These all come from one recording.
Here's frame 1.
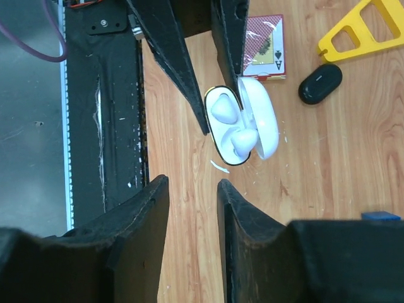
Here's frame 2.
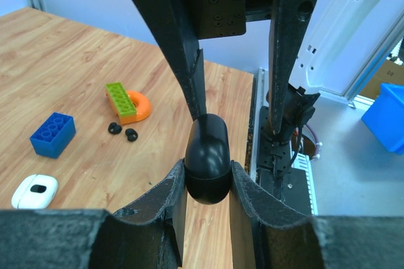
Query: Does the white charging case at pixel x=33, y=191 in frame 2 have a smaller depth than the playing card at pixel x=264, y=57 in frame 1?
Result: yes
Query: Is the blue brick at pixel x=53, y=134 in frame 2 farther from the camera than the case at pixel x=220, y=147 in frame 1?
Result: yes
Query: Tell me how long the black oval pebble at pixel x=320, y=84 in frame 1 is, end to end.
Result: approx. 6.8 cm
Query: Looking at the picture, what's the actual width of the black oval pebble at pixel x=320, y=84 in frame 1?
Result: approx. 3.7 cm
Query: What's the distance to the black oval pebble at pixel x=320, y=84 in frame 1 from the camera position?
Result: approx. 37.5 cm
